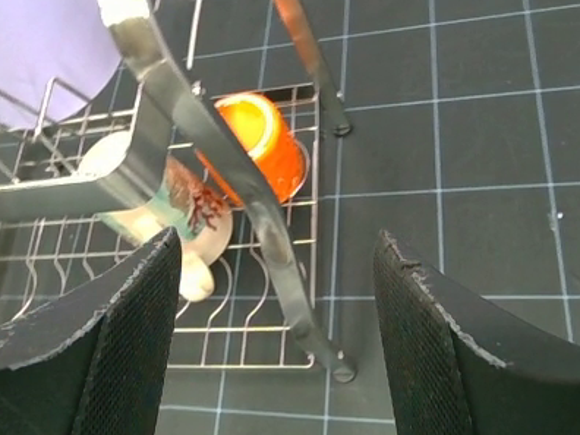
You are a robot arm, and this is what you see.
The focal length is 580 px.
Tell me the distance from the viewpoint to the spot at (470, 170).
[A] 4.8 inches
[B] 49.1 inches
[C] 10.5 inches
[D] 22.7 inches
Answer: D
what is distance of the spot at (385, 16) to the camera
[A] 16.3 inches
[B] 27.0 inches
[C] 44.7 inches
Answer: B
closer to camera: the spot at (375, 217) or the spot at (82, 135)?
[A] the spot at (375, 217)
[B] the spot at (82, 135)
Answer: A
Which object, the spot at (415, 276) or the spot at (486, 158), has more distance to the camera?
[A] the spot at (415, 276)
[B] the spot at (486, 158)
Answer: B
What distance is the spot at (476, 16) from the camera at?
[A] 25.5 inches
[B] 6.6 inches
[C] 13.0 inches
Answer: A
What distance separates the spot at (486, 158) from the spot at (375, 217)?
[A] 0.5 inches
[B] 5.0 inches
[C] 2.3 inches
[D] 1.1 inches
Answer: B
